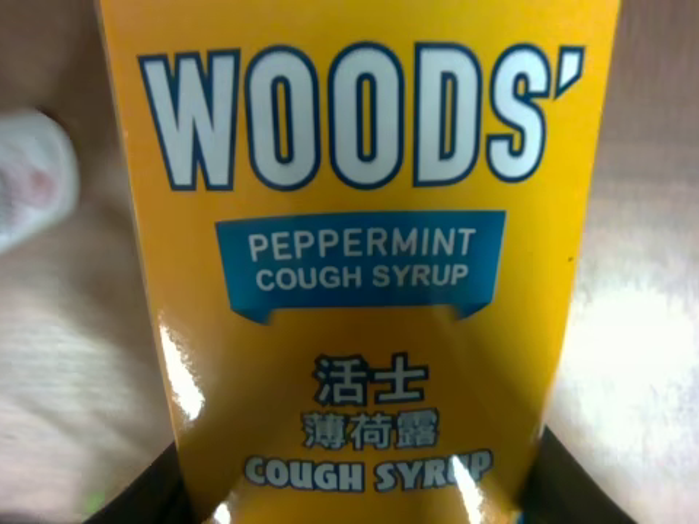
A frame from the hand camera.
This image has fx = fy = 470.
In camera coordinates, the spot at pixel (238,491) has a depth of 3 in.
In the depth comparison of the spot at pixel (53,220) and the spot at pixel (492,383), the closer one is the spot at pixel (492,383).
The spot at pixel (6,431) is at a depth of 15 in.
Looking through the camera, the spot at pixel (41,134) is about 10 in away.
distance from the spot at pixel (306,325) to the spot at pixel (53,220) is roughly 11 in
